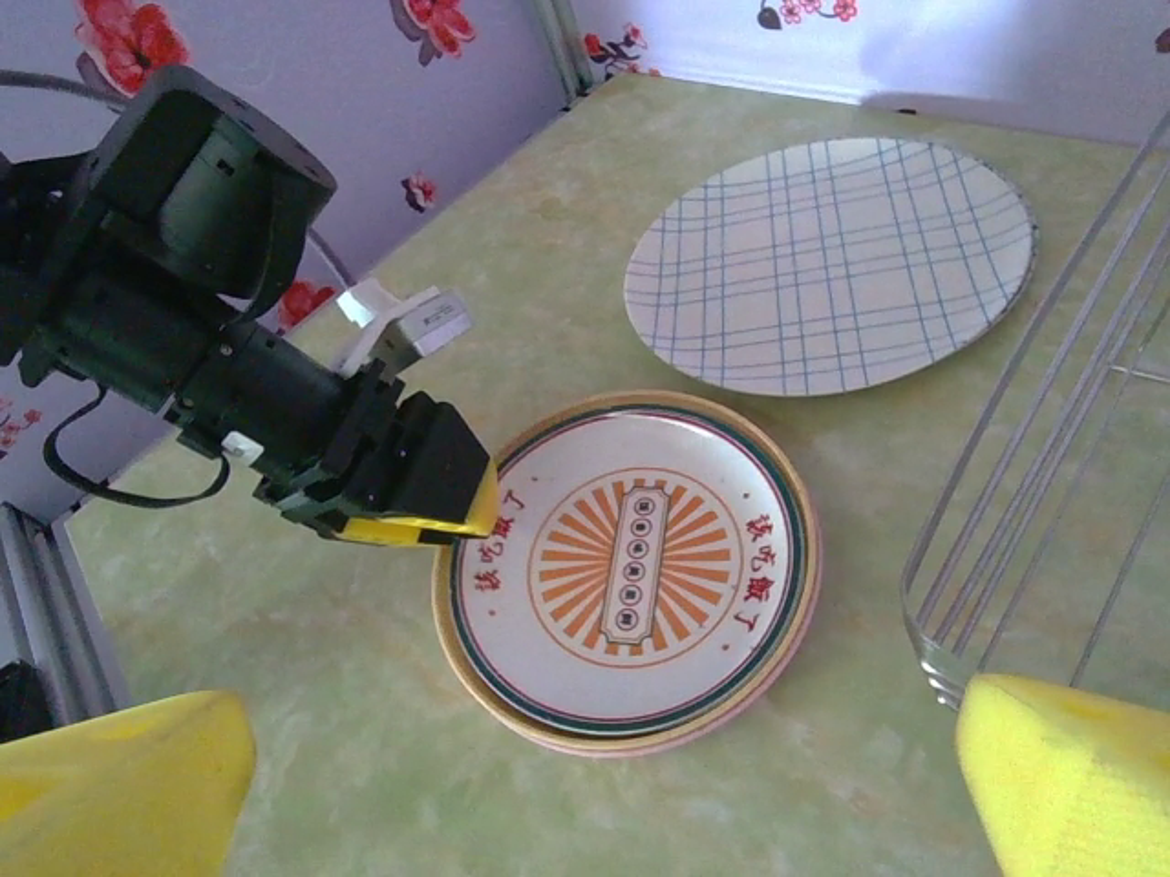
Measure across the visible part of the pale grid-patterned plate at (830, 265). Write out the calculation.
True span ≈ 25.2 cm
Edge pixels: (627, 307), (1035, 225)
Span in pixels = √((1035 - 627)² + (307 - 225)²) = 416 px
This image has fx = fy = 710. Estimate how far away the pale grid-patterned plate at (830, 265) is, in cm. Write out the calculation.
Distance from the camera = focal length · true span / span in pixels = 710 · 25.2 / 416 = 43.0 cm
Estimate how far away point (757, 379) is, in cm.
42.2
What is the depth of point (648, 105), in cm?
71.0
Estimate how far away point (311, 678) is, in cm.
41.8
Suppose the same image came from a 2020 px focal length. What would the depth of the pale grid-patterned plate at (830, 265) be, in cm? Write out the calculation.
Distance from the camera = focal length · true span / span in pixels = 2020 · 25.2 / 416 = 122.4 cm
